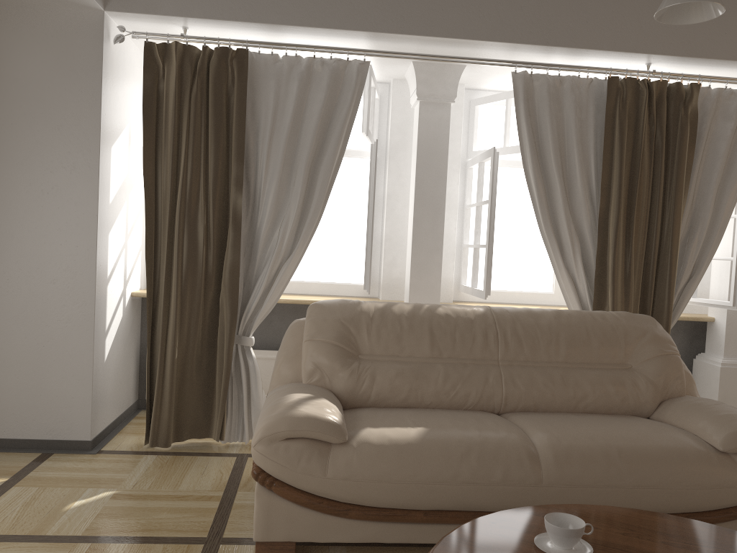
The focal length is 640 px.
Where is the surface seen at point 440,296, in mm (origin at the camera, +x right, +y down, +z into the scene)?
(500, 137, 4411)

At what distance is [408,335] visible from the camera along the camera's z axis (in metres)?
2.92

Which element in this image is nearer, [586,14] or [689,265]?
[586,14]

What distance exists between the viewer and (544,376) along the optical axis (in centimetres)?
288

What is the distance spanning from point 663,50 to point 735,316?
72.2 inches

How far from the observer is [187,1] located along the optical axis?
331cm

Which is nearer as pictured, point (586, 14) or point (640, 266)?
point (586, 14)

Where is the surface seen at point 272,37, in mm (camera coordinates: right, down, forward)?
(-538, -1336, 3575)

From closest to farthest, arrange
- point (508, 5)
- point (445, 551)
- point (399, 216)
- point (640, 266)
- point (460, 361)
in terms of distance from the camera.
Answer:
point (445, 551) → point (460, 361) → point (508, 5) → point (640, 266) → point (399, 216)

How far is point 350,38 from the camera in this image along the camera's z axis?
3.52 meters

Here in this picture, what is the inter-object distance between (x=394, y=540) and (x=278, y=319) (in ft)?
7.28

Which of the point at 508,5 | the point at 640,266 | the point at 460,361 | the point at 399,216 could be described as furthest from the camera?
the point at 399,216

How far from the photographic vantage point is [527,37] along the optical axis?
3.47 meters

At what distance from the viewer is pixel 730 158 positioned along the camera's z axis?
3.82 meters

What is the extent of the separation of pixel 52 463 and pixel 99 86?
1.93 metres

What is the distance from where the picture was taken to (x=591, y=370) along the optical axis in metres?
2.94

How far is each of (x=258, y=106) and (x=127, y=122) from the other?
0.83 metres

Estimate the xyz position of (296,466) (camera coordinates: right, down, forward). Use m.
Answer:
(-0.25, 0.67, 2.24)

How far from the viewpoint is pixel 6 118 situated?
10.7ft

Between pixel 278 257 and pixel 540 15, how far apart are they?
6.41 feet

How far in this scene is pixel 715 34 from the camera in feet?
11.6

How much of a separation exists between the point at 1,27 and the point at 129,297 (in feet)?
5.31
